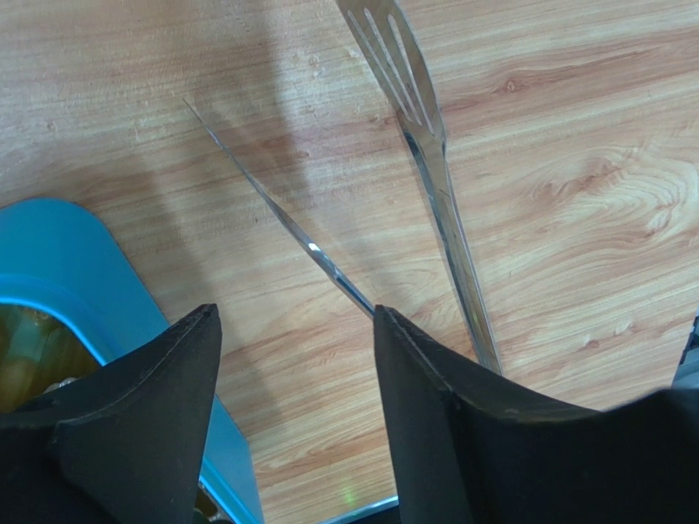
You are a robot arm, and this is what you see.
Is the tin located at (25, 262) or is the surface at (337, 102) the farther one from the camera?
The surface at (337, 102) is more distant.
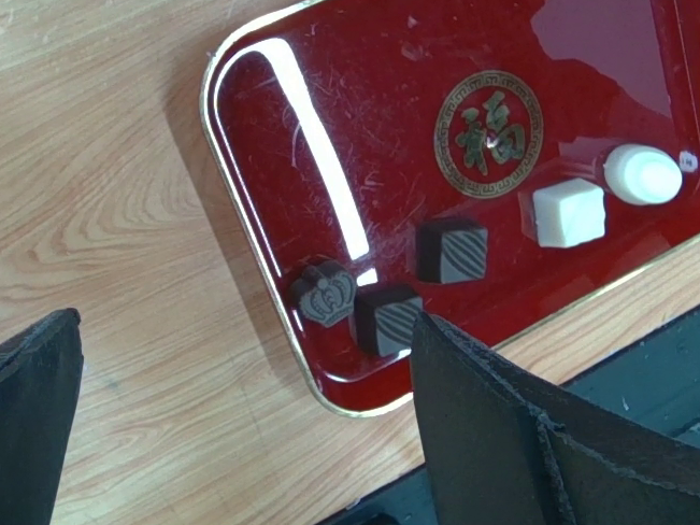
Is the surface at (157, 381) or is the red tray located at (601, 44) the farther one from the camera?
The red tray located at (601, 44) is more distant.
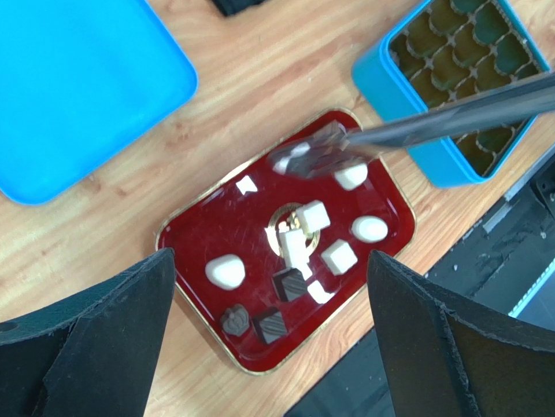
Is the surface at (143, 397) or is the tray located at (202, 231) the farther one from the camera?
The tray located at (202, 231) is more distant.
